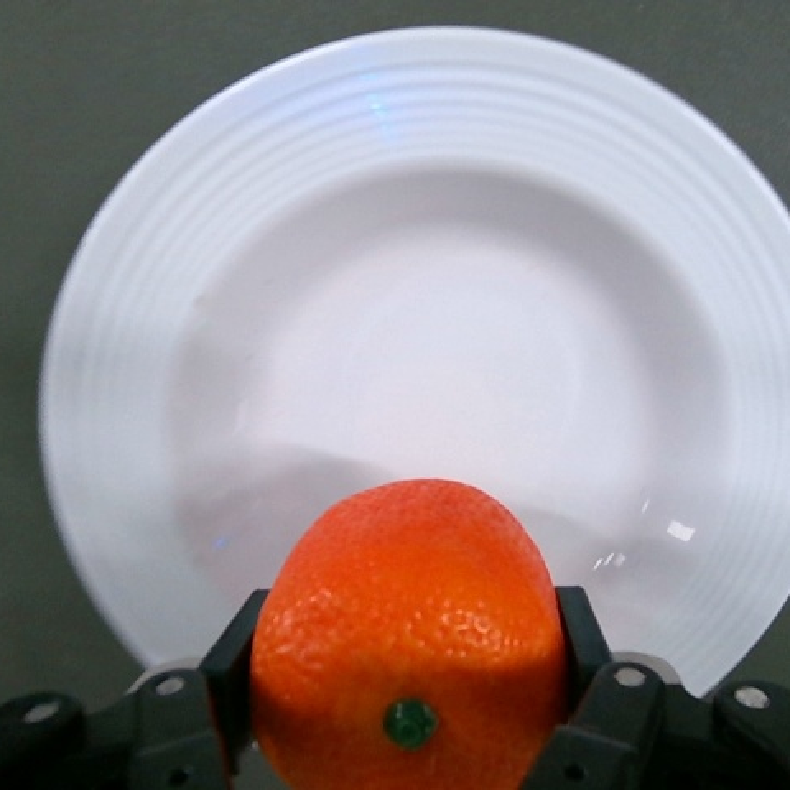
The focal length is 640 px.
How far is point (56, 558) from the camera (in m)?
0.218
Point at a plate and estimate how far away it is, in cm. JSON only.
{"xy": [461, 254], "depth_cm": 18.7}
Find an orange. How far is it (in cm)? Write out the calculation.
Location: (410, 650)
Edge pixels: (255, 634), (562, 634)
Size in the image = 562 − 255 = 307 px
Actual size ≈ 6.0 cm
Distance = focal length × actual size ÷ size in the image = 640 × 6.0 ÷ 307 = 12.5 cm
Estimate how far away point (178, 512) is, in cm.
18.6
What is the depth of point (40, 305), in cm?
19.6
